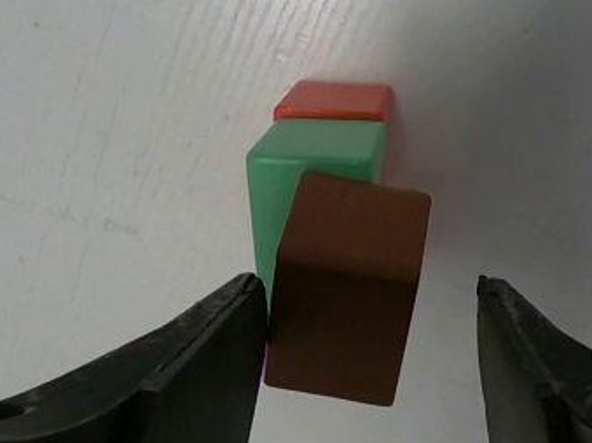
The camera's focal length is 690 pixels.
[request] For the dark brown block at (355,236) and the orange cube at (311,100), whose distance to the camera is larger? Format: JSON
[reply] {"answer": "orange cube"}
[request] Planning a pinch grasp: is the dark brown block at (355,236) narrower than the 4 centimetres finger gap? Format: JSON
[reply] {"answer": true}
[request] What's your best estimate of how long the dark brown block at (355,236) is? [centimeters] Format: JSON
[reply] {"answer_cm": 4.9}
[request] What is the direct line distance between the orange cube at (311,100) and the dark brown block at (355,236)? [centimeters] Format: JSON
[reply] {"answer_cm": 6.1}
